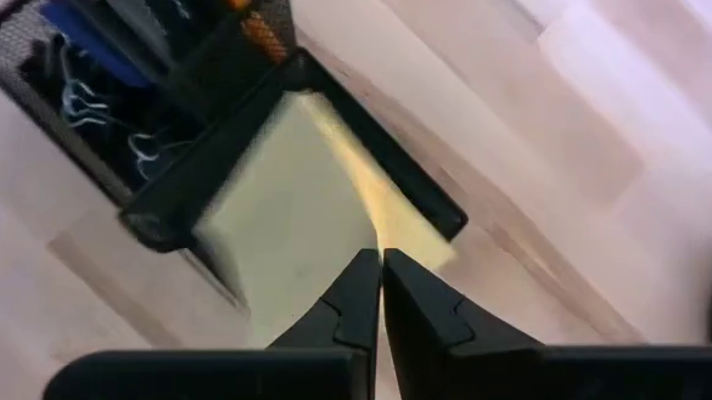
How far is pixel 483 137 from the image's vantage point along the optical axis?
0.764 feet

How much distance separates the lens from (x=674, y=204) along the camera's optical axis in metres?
0.243

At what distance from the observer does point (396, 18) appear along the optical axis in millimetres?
230

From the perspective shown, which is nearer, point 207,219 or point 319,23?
point 207,219

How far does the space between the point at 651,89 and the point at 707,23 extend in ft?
0.184

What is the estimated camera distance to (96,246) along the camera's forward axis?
20.9 cm

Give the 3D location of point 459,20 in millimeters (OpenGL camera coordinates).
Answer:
(61, 106, -234)

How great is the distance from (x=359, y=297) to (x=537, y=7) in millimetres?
237

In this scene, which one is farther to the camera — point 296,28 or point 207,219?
point 296,28

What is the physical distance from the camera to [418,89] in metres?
0.230

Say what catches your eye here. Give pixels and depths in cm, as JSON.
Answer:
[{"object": "organizer", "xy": [158, 217], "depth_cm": 16.8}]

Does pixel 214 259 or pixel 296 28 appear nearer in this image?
pixel 214 259

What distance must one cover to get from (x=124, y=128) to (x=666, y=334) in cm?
32.6

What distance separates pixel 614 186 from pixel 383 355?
170 mm

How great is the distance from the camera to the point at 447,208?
0.173 m

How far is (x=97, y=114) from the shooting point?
0.191 meters

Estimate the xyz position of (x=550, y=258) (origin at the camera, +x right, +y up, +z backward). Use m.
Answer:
(0.114, -0.034, -0.234)

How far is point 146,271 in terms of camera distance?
8.31 inches
